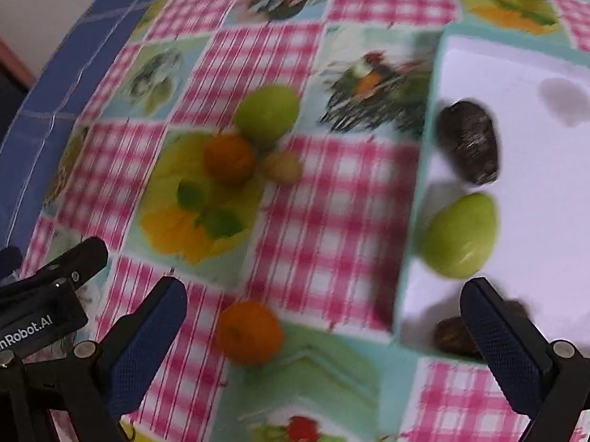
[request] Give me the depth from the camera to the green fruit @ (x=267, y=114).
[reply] I'd say 8.5 in.
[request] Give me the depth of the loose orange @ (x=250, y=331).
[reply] I'd say 6.3 in.
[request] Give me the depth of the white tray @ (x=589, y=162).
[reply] I'd say 7.0 in.
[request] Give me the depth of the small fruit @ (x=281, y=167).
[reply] I'd say 8.2 in.
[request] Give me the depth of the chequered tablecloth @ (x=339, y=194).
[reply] I'd say 8.5 in.
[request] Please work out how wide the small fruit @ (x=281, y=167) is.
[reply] It measures about 1.1 in.
